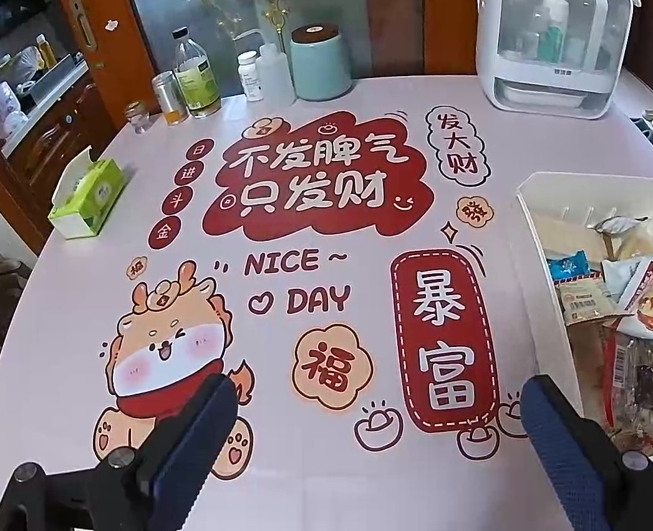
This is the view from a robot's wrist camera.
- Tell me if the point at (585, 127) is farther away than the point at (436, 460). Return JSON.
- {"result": true}
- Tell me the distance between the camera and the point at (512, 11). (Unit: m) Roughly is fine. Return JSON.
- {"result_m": 0.44}
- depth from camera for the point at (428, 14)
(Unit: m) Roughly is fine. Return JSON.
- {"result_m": 0.60}
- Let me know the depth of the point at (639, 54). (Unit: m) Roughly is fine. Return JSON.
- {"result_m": 1.88}
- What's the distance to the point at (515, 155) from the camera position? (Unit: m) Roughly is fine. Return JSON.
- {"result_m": 0.50}
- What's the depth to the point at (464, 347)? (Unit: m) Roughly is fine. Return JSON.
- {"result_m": 0.34}
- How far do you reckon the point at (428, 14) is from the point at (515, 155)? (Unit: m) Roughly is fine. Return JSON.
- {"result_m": 0.35}
